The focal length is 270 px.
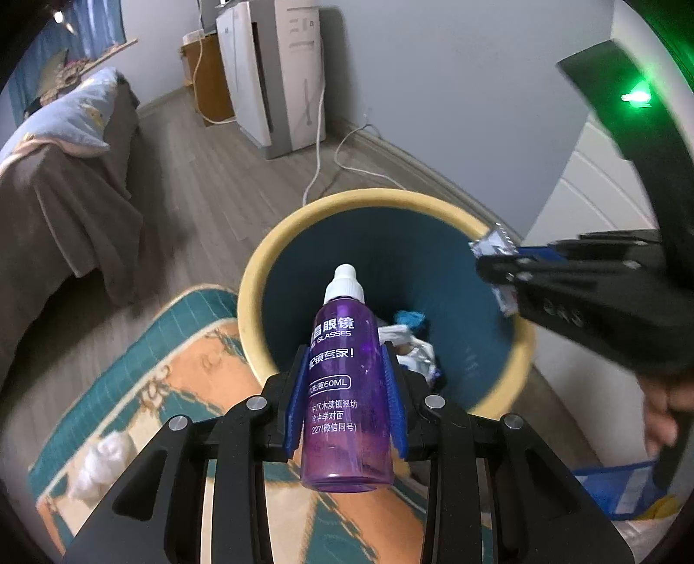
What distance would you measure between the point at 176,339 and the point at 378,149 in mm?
757

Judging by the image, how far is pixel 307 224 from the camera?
0.261 meters

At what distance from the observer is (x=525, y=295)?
0.091m

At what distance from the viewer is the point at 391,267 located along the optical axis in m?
0.355

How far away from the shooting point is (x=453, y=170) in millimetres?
577

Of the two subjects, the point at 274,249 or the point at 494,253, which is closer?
the point at 494,253

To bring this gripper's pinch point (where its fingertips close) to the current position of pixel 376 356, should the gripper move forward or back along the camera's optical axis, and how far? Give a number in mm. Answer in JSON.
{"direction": "back", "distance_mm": 25}

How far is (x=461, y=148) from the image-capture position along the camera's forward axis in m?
0.515

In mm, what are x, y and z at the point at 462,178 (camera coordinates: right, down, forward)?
(277, -260, 568)

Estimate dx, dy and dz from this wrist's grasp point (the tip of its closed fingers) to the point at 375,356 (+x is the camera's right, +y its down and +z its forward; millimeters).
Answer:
(11, -7, -26)

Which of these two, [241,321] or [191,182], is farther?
[191,182]

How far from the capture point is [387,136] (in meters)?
0.696

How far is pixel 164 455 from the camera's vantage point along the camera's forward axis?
49mm

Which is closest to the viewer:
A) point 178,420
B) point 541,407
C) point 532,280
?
point 178,420

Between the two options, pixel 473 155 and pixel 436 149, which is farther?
pixel 436 149

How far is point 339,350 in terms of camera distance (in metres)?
0.100

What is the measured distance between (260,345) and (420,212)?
0.214m

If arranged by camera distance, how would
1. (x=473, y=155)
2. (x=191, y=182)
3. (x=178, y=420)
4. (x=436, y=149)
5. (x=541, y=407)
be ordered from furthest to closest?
1. (x=191, y=182)
2. (x=436, y=149)
3. (x=473, y=155)
4. (x=541, y=407)
5. (x=178, y=420)

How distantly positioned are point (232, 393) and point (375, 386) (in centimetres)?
15.0

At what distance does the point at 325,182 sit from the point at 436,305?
0.513m

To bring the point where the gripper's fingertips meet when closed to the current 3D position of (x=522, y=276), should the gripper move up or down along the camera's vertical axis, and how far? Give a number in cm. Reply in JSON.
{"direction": "up", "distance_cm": 3.9}

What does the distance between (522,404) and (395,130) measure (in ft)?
2.415

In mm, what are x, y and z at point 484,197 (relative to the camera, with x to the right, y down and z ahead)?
(319, -207, 540)

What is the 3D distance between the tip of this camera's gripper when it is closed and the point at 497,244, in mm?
120

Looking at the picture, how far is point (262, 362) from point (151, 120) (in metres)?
2.354

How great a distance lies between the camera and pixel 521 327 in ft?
0.636

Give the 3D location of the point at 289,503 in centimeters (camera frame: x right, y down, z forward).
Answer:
(-4.2, 15.7, 14.2)
